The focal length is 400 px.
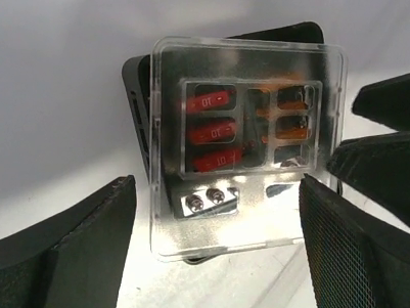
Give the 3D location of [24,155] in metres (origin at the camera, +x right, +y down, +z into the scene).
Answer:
(-0.075, 0.000, 0.168)

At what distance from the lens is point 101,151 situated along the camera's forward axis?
179 mm

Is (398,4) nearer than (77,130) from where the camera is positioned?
No

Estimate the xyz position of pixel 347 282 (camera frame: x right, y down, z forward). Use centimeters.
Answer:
(3.3, 3.0, 9.4)

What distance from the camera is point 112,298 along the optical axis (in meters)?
0.122

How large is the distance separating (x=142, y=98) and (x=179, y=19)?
48mm

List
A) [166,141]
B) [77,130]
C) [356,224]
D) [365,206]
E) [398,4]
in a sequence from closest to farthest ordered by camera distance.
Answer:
1. [356,224]
2. [166,141]
3. [77,130]
4. [398,4]
5. [365,206]

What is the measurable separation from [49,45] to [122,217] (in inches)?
3.19

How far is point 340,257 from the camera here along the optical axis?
3.88 inches

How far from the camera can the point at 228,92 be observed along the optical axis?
155 mm

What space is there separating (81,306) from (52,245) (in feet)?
0.068

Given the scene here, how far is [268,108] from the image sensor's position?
0.532 feet

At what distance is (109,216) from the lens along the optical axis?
11.7cm

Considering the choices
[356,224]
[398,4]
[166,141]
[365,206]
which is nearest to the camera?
[356,224]

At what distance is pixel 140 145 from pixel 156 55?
0.048 meters

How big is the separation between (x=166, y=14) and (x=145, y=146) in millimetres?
61

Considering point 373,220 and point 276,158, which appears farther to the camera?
point 276,158

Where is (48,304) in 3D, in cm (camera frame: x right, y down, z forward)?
(-3.0, 2.9, 7.8)

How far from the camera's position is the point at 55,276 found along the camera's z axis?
8.1 centimetres

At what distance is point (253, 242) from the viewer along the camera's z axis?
175 millimetres

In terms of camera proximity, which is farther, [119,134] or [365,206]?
[365,206]

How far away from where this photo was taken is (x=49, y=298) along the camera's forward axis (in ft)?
0.258

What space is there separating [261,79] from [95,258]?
0.093 m
